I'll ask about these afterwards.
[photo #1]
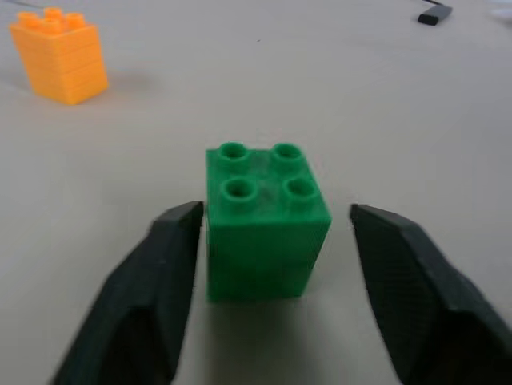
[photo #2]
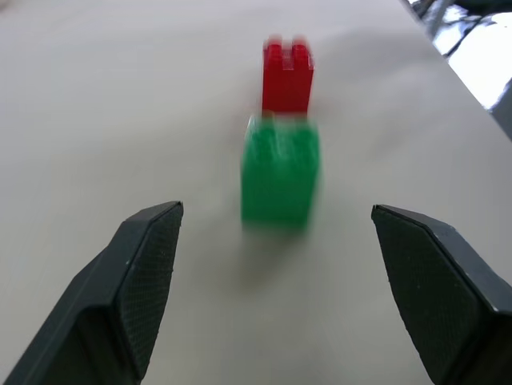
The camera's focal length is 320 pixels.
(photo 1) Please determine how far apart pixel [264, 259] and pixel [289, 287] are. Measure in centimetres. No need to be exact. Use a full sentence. distance from pixel [264, 259] to pixel [289, 287] is roughly 2 cm
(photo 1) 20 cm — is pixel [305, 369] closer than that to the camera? Yep.
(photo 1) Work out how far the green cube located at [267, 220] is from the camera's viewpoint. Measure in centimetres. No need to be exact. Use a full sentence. The picture puts the green cube located at [267, 220] at a depth of 8 cm.
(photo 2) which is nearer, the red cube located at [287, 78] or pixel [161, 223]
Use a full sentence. Of the red cube located at [287, 78] and pixel [161, 223], the shallower in depth is pixel [161, 223].
